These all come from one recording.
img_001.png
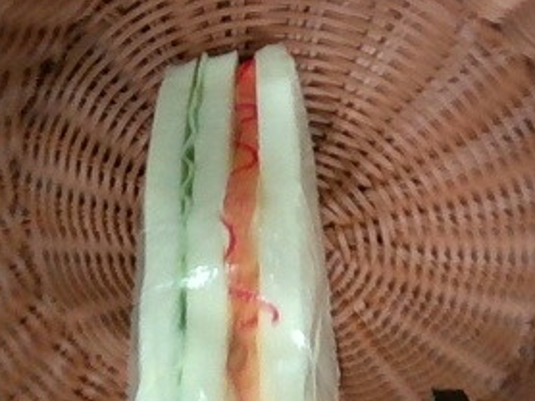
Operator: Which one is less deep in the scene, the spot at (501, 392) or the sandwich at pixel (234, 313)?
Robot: Looks like the sandwich at pixel (234, 313).
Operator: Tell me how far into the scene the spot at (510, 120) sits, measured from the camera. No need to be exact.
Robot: That's 25 cm.
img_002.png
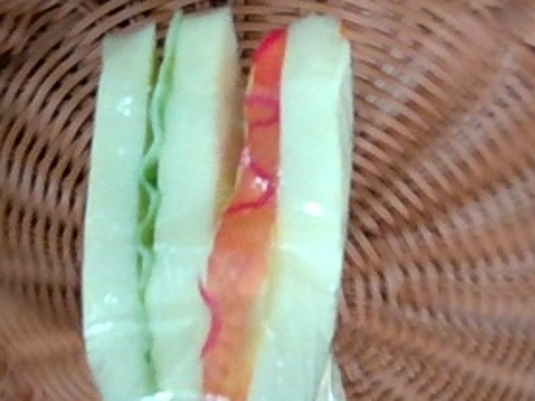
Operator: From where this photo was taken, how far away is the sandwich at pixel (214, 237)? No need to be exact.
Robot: I'd estimate 13 cm.
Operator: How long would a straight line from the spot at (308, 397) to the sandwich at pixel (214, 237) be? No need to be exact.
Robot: Just about 3 cm.
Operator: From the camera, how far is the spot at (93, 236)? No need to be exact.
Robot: The spot at (93, 236) sits about 14 cm away.
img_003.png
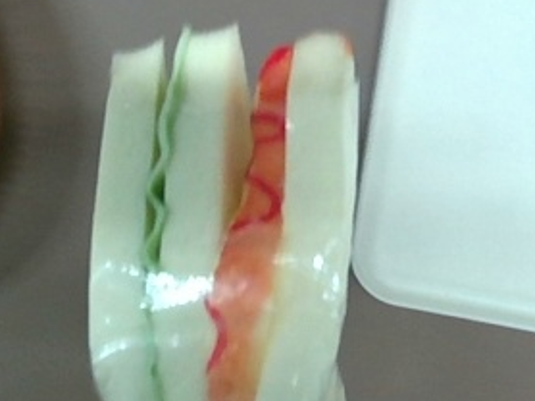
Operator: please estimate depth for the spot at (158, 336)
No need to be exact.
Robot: Somewhere near 13 cm.
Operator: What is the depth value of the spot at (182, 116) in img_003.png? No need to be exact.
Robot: Close to 14 cm.
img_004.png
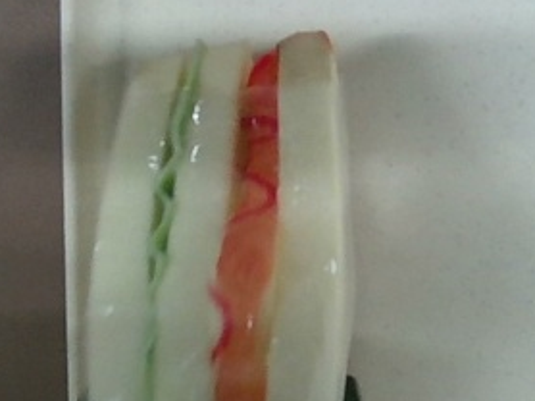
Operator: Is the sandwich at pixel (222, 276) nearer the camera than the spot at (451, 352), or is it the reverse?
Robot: The sandwich at pixel (222, 276) is in front.
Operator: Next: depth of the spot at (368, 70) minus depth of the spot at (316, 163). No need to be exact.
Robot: By about 4 cm.
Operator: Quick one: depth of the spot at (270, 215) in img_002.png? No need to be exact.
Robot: The camera is 13 cm from the spot at (270, 215) in img_002.png.
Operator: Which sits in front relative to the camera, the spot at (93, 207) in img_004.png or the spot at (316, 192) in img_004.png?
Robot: The spot at (316, 192) in img_004.png, I think.
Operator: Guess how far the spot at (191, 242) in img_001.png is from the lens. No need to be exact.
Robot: I'd estimate 21 cm.
